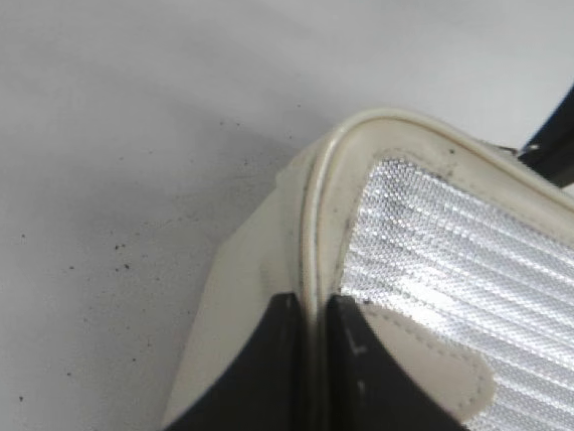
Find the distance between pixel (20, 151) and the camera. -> 25.0 cm
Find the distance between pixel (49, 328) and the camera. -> 23.4 cm
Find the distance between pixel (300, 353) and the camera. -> 10.7 cm
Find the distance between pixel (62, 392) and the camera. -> 22.9 cm
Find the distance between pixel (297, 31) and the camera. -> 30.2 cm
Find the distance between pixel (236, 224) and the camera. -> 26.5 cm
